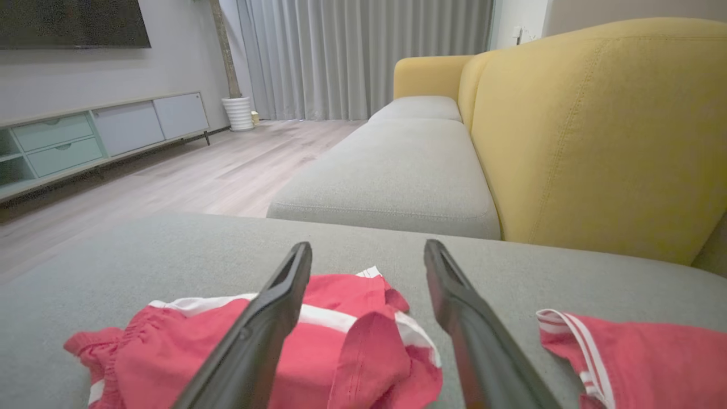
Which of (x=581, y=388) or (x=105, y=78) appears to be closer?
(x=581, y=388)

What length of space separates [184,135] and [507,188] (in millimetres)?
2776

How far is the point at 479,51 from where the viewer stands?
3.12 m

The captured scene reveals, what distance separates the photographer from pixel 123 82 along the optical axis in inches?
88.05

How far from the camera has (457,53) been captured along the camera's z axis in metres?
3.17

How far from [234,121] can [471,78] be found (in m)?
2.84

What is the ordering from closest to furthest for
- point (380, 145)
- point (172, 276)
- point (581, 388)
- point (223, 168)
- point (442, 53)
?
point (581, 388) < point (172, 276) < point (380, 145) < point (223, 168) < point (442, 53)

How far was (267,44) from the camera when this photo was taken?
358.5 centimetres

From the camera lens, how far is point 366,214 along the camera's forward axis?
2.058ft

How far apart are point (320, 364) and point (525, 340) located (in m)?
0.19

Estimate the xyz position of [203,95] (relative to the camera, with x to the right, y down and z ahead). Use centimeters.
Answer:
(-177.0, -145.5, 304.2)

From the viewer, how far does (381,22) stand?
3.20m

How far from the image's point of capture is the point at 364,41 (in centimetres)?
332.7

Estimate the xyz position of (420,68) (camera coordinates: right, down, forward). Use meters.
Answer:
(0.519, -1.458, 2.543)

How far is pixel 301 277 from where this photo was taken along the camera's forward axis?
0.10 metres

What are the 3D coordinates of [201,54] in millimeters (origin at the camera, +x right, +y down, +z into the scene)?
(-1758, -1869, 2956)

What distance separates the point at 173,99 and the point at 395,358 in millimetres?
2921

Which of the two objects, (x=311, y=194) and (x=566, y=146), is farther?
(x=311, y=194)

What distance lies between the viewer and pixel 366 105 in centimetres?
367.4

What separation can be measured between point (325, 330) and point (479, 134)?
1.10m

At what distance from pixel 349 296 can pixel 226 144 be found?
9.929 ft

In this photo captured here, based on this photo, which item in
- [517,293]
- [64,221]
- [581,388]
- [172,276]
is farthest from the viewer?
[64,221]

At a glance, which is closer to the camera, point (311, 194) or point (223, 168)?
point (311, 194)
